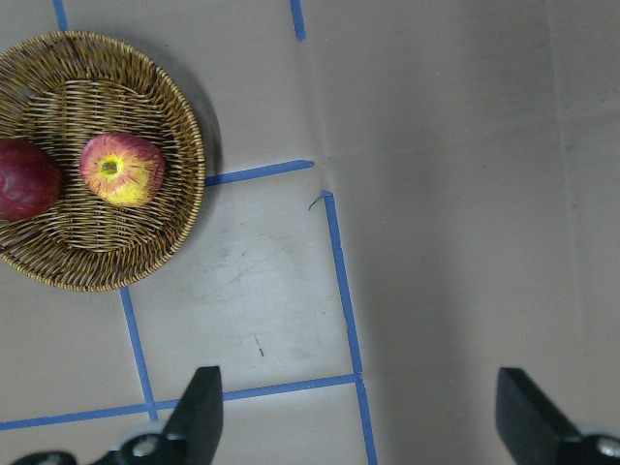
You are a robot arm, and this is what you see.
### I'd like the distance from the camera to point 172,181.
Seen from the camera, point 172,181 lies at a depth of 45.5cm.

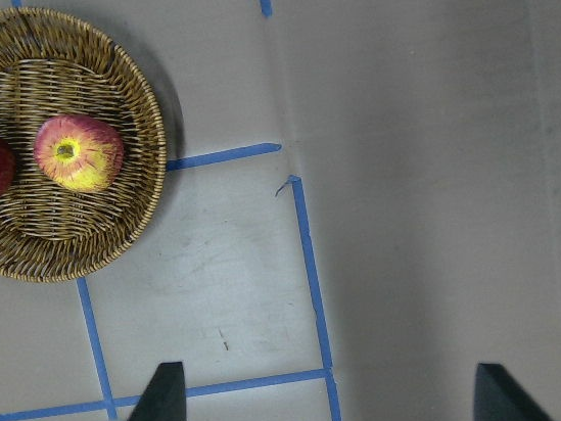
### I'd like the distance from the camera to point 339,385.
Seen from the camera, point 339,385 lies at a depth of 48.1cm.

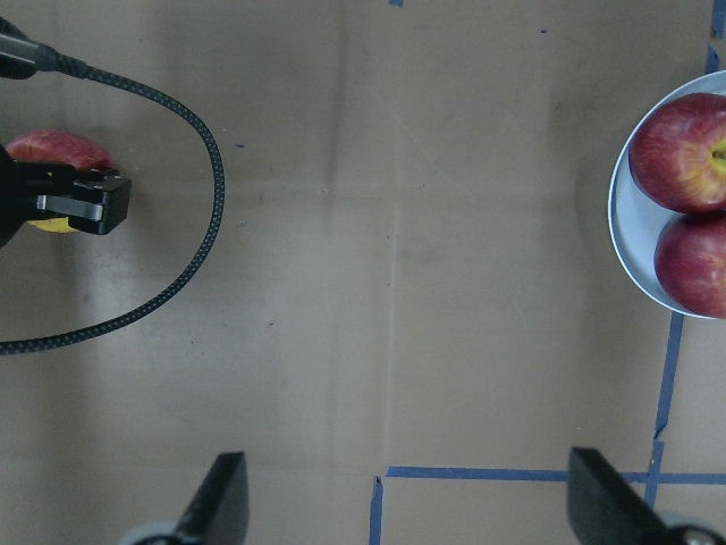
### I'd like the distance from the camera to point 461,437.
Seen from the camera, point 461,437 lies at a depth of 43.9cm.

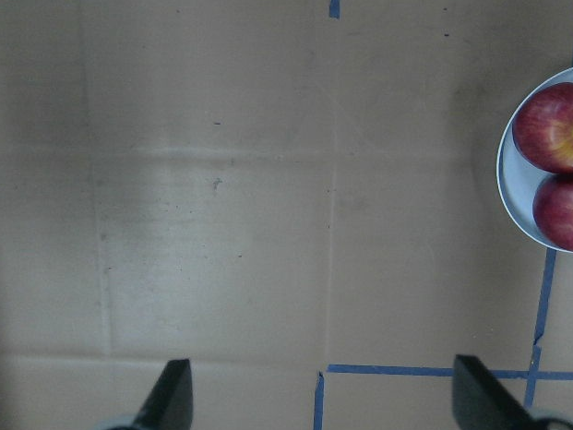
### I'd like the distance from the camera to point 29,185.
Seen from the camera, point 29,185 lies at a depth of 44.7cm.

